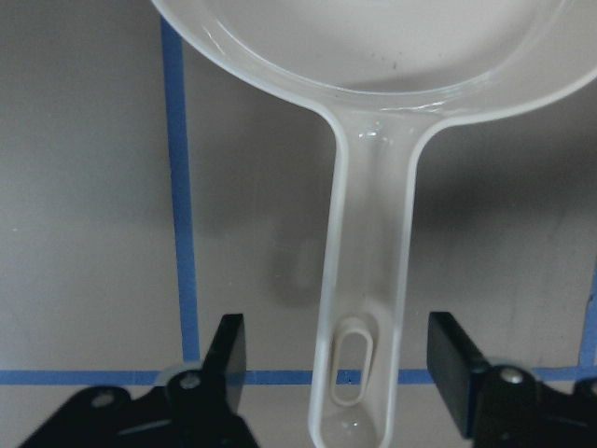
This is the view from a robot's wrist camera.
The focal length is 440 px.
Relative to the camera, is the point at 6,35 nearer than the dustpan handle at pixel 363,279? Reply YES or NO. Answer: NO.
